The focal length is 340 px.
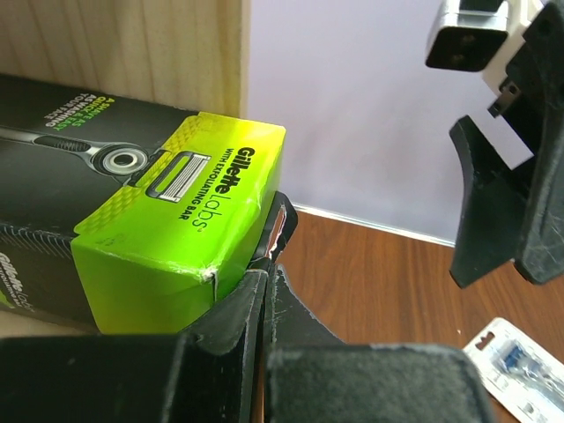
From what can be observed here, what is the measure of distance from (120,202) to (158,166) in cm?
2.2

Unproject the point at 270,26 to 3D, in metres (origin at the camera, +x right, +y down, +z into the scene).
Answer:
(-0.023, -0.242, 0.441)

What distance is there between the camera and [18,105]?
15.4 centimetres

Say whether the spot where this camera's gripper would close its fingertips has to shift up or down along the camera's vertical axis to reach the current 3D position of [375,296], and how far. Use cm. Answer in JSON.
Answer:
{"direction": "down", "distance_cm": 7.9}

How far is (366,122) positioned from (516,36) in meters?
0.290

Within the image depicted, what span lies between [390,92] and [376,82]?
0.076ft

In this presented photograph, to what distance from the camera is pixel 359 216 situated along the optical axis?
1.944 feet

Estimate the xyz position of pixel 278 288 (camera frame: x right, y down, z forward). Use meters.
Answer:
(-0.003, 0.022, 0.102)

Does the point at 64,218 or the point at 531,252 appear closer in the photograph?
the point at 64,218

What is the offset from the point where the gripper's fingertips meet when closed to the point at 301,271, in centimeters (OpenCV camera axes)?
(2.6, 5.0, 29.8)

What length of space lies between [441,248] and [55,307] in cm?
50.3

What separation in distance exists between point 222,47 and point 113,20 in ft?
0.174

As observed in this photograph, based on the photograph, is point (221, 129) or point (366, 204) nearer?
point (221, 129)

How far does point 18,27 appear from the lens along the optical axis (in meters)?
0.167

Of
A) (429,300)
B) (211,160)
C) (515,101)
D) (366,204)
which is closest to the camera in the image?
(211,160)

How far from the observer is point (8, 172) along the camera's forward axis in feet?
0.387

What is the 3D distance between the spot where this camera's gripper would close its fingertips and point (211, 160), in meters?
0.052

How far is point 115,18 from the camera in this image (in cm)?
15.5

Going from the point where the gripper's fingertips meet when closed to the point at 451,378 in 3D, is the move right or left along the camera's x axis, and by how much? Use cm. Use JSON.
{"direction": "right", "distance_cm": 2.3}

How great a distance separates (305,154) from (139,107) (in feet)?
1.300

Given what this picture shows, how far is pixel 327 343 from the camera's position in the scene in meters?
0.070

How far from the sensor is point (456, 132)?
256mm

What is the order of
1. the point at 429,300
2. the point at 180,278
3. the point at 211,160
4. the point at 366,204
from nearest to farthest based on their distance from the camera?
1. the point at 180,278
2. the point at 211,160
3. the point at 429,300
4. the point at 366,204

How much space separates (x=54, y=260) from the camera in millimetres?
104

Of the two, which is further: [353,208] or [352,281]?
[353,208]

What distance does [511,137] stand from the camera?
17.99 inches

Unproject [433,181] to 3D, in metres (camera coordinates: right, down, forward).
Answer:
(0.223, -0.050, 0.524)
